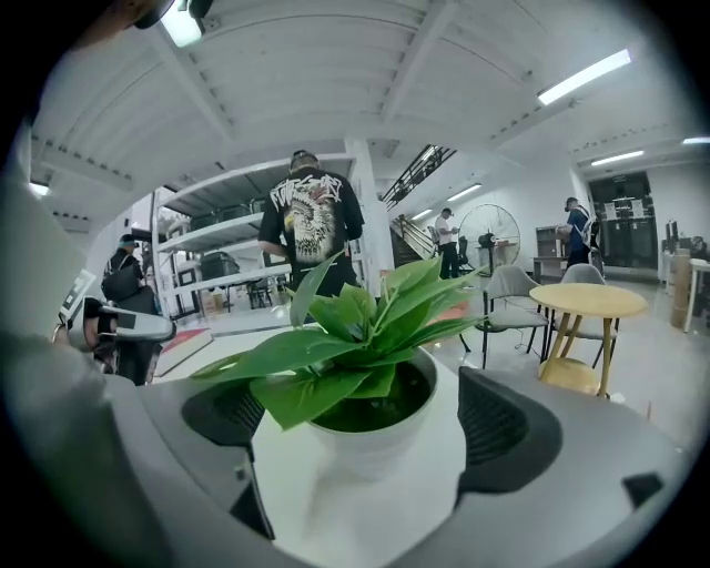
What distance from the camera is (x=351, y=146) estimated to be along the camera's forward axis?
5.810 ft

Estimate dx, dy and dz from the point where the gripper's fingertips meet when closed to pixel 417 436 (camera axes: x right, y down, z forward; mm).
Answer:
(76, 119, 41)

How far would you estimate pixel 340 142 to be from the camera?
189.7 cm

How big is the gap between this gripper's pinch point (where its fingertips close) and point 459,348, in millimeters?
1860

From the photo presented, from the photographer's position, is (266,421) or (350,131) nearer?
(266,421)

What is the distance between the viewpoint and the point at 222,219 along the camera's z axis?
3.804ft

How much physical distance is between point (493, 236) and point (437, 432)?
2132 millimetres

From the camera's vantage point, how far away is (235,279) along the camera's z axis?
115.2 centimetres

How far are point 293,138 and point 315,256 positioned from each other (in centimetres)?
205.1

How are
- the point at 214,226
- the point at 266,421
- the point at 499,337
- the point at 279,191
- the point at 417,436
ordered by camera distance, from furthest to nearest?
1. the point at 499,337
2. the point at 214,226
3. the point at 279,191
4. the point at 266,421
5. the point at 417,436

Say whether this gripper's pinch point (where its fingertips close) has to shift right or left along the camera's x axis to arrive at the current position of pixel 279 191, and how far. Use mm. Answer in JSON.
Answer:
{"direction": "left", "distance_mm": 397}

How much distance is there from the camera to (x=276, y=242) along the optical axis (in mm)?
800

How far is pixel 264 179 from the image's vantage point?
1.26 meters

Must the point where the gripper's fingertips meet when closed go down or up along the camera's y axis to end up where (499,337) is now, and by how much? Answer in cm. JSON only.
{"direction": "down", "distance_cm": 52.3}

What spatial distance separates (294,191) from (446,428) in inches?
38.12

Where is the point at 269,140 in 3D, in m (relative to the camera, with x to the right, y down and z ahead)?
(-1.122, -1.853, 1.577)

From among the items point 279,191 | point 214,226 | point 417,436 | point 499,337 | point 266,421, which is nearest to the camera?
point 417,436

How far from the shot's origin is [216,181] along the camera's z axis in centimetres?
103.5

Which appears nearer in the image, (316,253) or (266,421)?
(266,421)

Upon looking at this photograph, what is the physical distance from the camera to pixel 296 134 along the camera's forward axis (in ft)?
5.29

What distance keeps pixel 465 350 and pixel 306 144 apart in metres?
3.17

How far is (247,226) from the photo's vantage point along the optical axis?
1.24m

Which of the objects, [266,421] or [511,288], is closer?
[266,421]

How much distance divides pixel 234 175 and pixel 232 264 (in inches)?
31.36

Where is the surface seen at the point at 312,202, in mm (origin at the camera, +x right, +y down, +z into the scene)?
(-220, -407, 750)

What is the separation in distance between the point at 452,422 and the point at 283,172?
176.6 cm

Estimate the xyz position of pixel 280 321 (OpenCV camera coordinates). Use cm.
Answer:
(-63.2, 28.5, 128.4)
